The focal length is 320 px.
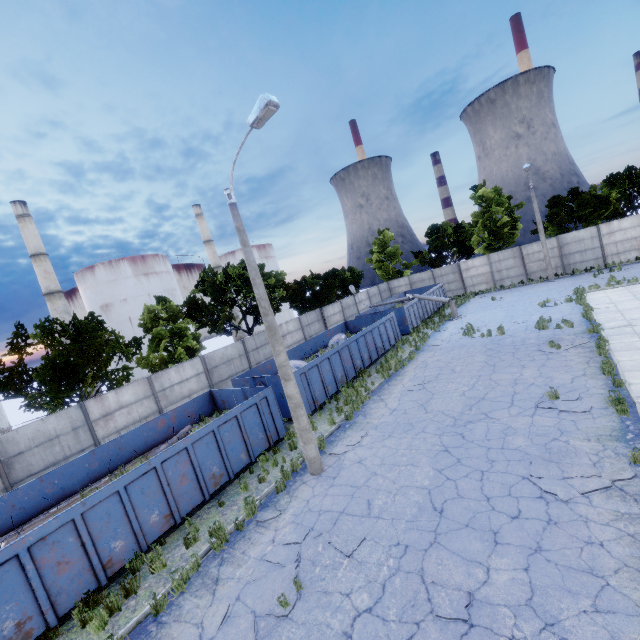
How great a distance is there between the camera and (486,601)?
5125 millimetres

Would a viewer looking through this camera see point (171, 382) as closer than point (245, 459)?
No

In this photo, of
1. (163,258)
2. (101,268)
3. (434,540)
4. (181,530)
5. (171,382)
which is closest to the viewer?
(434,540)

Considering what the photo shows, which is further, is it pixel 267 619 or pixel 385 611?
pixel 267 619

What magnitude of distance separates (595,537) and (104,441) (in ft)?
54.8

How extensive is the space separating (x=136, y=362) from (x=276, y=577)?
1884cm

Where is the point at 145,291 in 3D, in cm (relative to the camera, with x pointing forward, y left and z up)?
(4588, 2502, 409)

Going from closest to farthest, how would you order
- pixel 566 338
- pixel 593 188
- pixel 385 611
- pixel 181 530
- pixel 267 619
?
pixel 385 611 → pixel 267 619 → pixel 181 530 → pixel 566 338 → pixel 593 188

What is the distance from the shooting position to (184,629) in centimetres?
619

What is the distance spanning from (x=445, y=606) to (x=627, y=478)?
4.63m

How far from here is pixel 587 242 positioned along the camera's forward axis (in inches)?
1118

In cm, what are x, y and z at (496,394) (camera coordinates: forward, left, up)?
(1162, -641, -270)

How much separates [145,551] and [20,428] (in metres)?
7.76

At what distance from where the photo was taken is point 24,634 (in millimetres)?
6582

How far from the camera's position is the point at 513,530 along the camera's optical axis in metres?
6.20

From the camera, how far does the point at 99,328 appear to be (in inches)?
675

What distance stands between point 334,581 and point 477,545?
284 cm

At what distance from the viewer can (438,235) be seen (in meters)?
40.2

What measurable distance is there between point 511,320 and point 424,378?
9.40 m

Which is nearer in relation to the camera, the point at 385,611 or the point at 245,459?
the point at 385,611

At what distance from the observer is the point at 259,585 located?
666 cm

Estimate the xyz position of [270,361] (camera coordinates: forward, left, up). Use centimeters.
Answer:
(1880, 291, -244)

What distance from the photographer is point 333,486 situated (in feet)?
30.1
